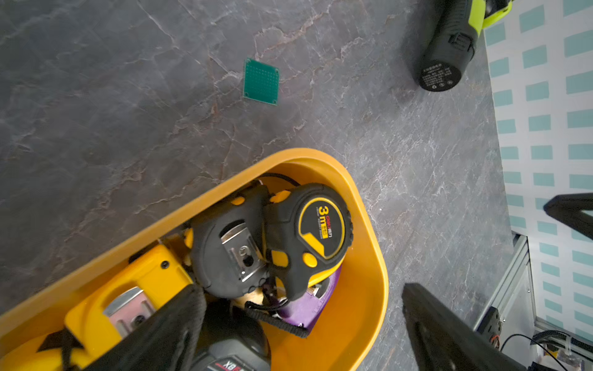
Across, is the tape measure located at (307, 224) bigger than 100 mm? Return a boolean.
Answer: False
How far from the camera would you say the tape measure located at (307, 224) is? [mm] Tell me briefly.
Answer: I'd estimate 136 mm.
